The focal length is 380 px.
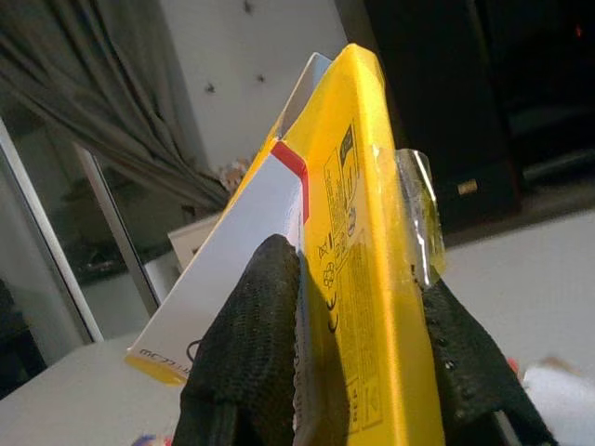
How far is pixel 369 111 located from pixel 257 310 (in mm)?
46

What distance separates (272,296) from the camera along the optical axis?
0.071 m

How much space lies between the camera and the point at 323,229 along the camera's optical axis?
0.097m

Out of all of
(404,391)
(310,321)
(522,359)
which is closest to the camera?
(404,391)

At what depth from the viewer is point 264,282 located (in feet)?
0.244

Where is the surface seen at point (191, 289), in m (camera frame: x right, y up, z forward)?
(-0.036, -0.022, 0.123)

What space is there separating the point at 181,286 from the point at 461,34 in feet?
3.169

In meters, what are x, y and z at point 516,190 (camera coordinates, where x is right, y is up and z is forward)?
(0.530, 0.077, 0.925)

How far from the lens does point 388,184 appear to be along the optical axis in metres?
0.070

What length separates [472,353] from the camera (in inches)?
2.41

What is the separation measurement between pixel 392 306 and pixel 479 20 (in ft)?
3.368

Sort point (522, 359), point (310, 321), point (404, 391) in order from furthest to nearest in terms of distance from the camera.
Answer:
point (522, 359) > point (310, 321) > point (404, 391)

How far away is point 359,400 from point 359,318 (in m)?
0.014

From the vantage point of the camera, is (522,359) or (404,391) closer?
(404,391)

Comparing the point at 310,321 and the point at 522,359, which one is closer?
the point at 310,321

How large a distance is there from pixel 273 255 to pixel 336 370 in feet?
0.089

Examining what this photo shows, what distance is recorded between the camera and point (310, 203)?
11.1 centimetres

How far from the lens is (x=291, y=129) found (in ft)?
0.408

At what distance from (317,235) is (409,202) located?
0.116 feet

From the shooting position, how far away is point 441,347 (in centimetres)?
6.2

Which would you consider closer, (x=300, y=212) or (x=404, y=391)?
(x=404, y=391)

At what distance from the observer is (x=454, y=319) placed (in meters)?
0.064

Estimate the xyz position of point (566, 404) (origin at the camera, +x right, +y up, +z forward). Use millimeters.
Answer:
(191, -131, 270)
